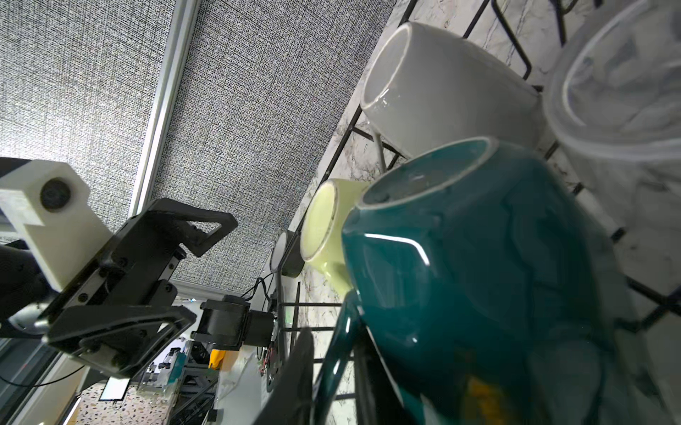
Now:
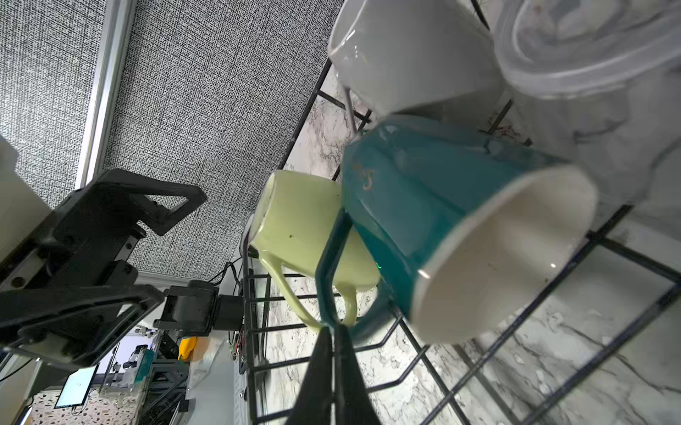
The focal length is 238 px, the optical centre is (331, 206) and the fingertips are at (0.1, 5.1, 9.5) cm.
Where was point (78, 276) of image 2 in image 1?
[129, 293]
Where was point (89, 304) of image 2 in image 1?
[134, 321]
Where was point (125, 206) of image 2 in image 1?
[169, 230]
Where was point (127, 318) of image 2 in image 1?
[164, 335]
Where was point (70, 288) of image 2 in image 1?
[120, 306]
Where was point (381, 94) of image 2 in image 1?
[408, 141]
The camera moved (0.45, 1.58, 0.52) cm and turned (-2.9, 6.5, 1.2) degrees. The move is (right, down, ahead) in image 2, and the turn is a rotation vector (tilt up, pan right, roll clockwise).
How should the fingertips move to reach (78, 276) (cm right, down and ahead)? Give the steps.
Match in image 1: (129, 293)
Lens distortion: small, but non-square pixels can throw off triangulation
Depth ≈ 17.3 cm
Right of the camera ≈ -18.4 cm
Down from the camera ≈ 4.8 cm
From the fingertips = (right, down, depth) - fingertips = (-18.4, 4.8, 17.3) - (0.1, 5.1, 9.5) = (-18.5, -0.3, 7.8) cm
Between the fingers? no
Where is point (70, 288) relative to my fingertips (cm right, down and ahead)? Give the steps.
Match in image 1: (120, 306)
Lens distortion: small, but non-square pixels can throw off triangulation
Depth ≈ 14.6 cm
Right of the camera ≈ -16.0 cm
Down from the camera ≈ 4.7 cm
From the fingertips = (right, down, depth) - fingertips = (-16.0, 4.7, 14.6) - (0.1, 5.1, 9.5) = (-16.1, -0.4, 5.1) cm
Between the fingers? no
